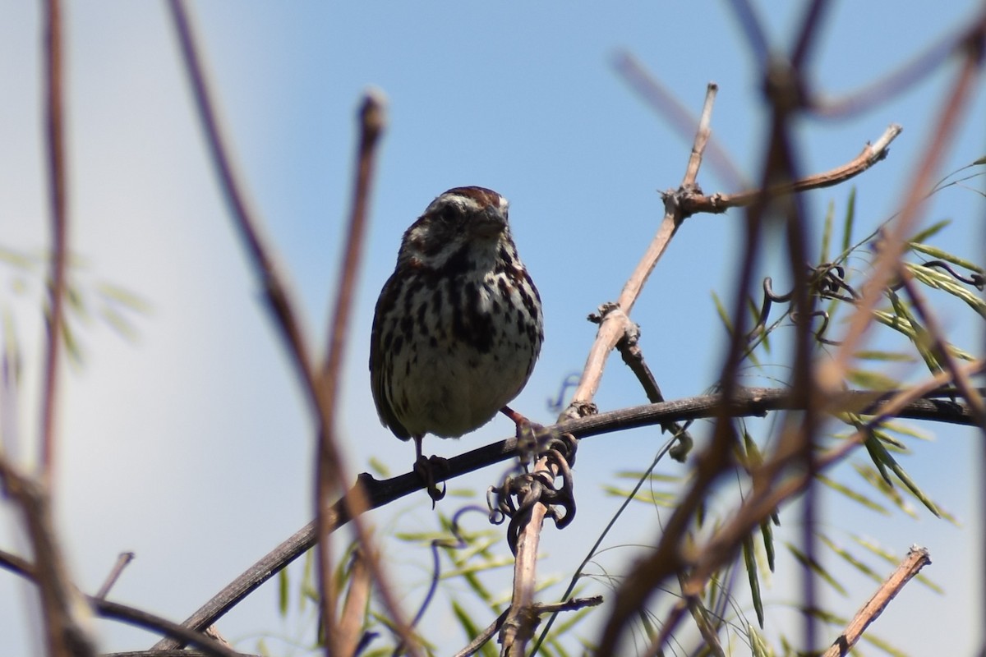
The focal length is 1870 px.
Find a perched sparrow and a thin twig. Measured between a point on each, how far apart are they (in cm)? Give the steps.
Perched sparrow: at (453, 323), depth ≈ 77.2 cm
Thin twig: at (639, 276), depth ≈ 66.8 cm
Gap across the image ≈ 7.1 cm
Depth gap = 77.2 - 66.8 = 10.4 cm
Straight-line distance = √(gap across the image² + depth gap²) = √(7.1² + 10.4²) = 12.6 cm
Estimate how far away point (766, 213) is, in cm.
29.0
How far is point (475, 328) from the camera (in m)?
0.77
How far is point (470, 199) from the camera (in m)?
0.82
